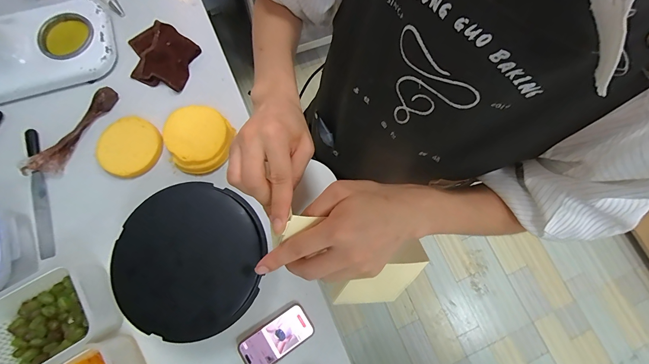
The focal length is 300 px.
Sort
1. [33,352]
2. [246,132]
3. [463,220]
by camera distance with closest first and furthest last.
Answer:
[246,132] < [463,220] < [33,352]

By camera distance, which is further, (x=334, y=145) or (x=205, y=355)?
(x=205, y=355)

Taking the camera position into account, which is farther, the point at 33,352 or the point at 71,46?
the point at 71,46

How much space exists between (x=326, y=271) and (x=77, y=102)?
85.6 cm

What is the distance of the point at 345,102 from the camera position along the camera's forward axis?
389 millimetres

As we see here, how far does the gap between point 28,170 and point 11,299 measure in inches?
10.54

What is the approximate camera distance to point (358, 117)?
38.3 centimetres

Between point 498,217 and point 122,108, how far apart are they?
829 millimetres

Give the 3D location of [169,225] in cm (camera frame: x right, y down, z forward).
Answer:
(-28.4, 8.0, 54.8)

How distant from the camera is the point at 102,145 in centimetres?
67.1

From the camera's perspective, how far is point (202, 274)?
0.523 m

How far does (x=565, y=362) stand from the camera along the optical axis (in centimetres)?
130.1

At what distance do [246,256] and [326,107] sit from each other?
0.296 meters

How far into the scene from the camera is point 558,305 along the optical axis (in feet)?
4.528

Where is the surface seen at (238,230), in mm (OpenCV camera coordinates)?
(-156, 88, 542)

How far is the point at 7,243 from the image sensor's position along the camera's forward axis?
0.576 metres

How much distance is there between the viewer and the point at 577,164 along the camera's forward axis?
0.874 ft

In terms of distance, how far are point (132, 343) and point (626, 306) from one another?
6.359 feet

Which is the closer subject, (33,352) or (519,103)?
(519,103)

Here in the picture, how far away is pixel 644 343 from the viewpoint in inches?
52.08

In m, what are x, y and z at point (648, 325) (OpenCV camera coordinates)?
(1.449, 0.644, 1.340)

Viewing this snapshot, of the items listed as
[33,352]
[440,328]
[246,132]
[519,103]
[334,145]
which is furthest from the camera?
[440,328]

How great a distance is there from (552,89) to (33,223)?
0.934 m
